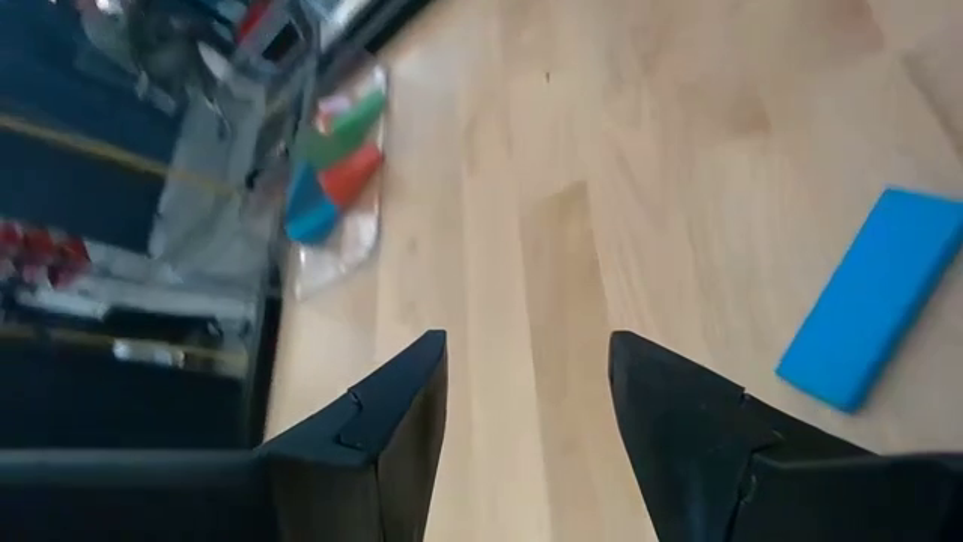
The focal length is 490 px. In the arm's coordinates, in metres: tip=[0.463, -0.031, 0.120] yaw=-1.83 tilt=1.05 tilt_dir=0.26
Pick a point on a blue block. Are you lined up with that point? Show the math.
Blue block: pixel (905, 247)
Going straight down, the gripper lands at: (721, 441)
Gap right in the picture ≈ 0.077 m
Gap up in the picture ≈ 0.048 m
Picture right, in the arm's axes = (cos(yaw), sin(yaw)) = (cos(-1.83), sin(-1.83)) = (-0.256, -0.967)
Picture up, in the arm's axes = (-sin(yaw), cos(yaw)) = (0.967, -0.256)
Move = gap right · picture right + gap up · picture up = 0.077 · (-0.256, -0.967) + 0.048 · (0.967, -0.256) = (0.027, -0.087) m
New position = tip + move = (0.463, -0.031) + (0.027, -0.087) = (0.490, -0.118) m
Length of the move = √(0.027² + (-0.087)²) = 0.091 m
Lined up (within 0.02 m)? 0.091 ≥ 0.02, so no
